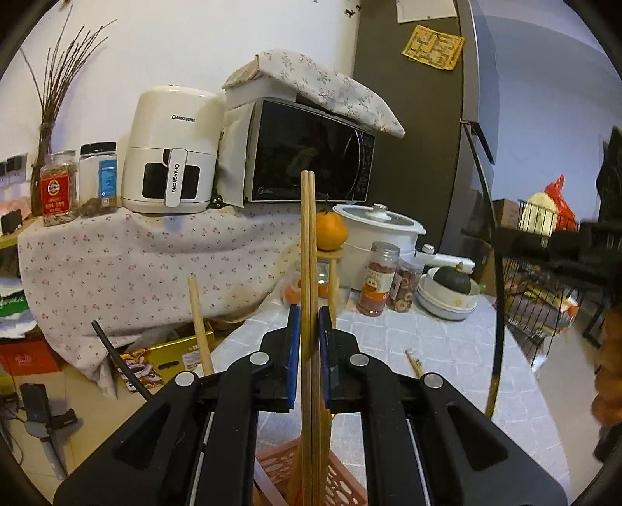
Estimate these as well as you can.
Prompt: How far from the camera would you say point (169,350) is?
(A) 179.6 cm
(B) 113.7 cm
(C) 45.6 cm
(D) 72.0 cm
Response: (C)

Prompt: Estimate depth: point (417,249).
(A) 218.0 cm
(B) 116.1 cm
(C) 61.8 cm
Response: (C)

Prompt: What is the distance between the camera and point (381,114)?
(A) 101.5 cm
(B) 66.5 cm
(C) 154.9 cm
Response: (B)

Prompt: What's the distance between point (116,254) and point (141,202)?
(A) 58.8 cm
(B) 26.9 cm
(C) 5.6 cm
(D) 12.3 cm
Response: (D)

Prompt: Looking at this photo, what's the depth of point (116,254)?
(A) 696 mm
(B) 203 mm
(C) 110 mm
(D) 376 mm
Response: (D)

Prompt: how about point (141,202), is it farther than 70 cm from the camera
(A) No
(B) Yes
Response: (A)

